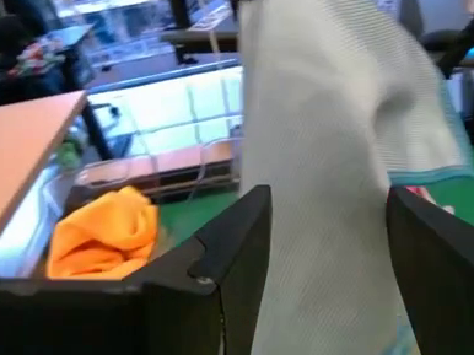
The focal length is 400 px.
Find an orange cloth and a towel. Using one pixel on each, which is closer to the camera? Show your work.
Orange cloth: at (104, 236), depth ~ 49.5 cm
Towel: at (354, 129), depth ~ 11.3 cm
Depths: 11.3 < 49.5
Closer: towel
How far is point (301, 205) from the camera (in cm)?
12.0
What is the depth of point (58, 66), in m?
1.760
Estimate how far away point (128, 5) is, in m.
3.092
